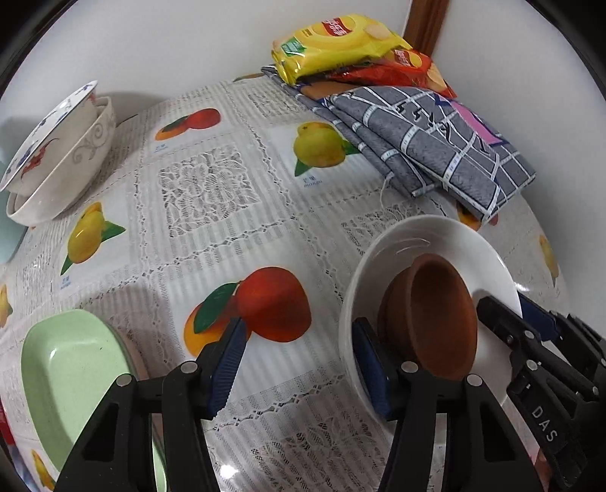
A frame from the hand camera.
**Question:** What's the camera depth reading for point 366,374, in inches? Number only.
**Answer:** 3.2

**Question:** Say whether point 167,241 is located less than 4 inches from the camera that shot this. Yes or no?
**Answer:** No

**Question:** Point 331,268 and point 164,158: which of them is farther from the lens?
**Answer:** point 164,158

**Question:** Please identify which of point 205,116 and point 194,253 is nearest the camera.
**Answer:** point 194,253

